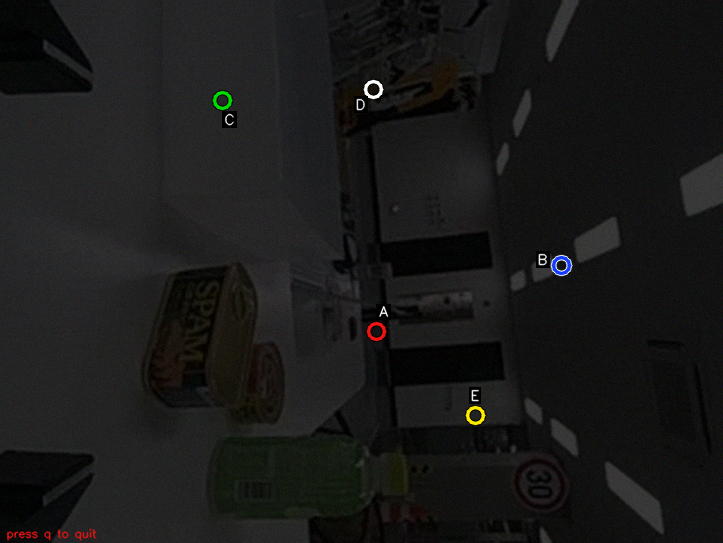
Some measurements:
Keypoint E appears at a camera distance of 34 feet.
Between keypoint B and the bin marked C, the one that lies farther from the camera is keypoint B.
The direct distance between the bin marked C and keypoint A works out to 33 feet.
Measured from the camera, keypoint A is 34 feet away.
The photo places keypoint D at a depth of 21 feet.
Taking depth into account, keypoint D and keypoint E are 23 feet apart.
